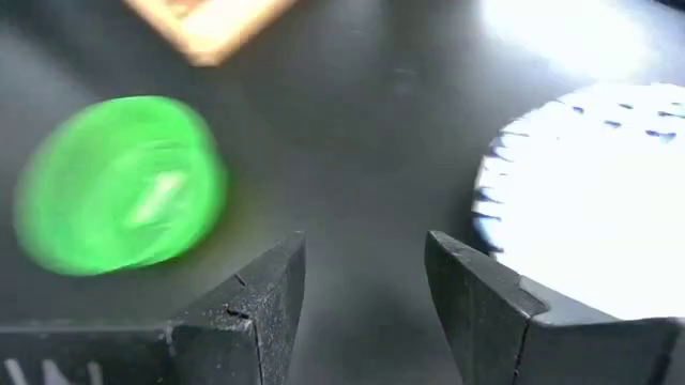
Estimate the left/right move needed to align the gripper with the green bowl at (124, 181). Use inches.
Left 6.7 in.
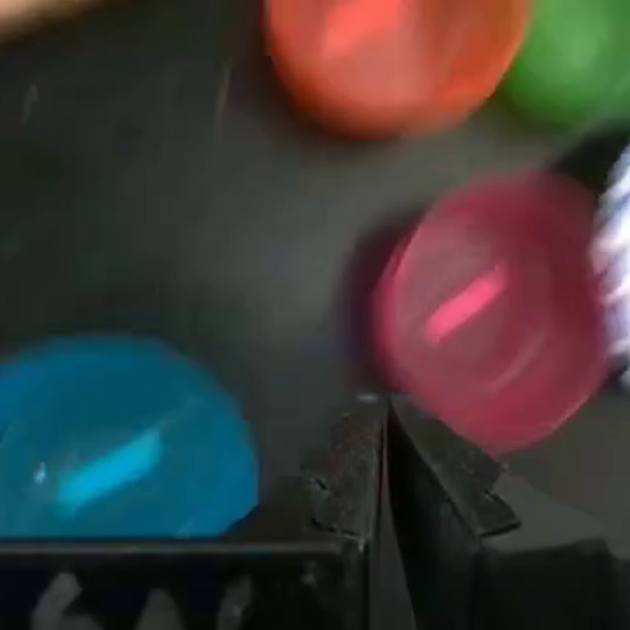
Estimate the left/right move needed to align the gripper with the blue bowl at (91, 445). Use inches.
Left 4.7 in.
